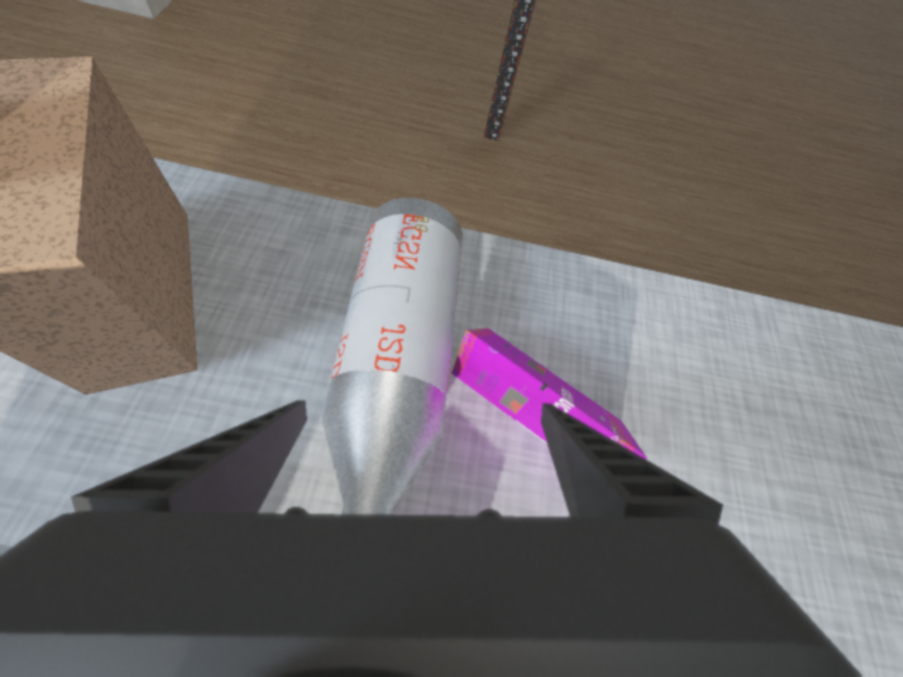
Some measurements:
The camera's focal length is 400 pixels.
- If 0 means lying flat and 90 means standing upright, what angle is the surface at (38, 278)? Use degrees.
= 90
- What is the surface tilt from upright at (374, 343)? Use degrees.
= 73
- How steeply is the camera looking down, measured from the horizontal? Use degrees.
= 61
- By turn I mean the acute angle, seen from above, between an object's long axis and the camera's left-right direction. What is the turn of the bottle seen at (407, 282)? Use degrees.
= 85
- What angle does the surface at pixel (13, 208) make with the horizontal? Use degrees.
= 0
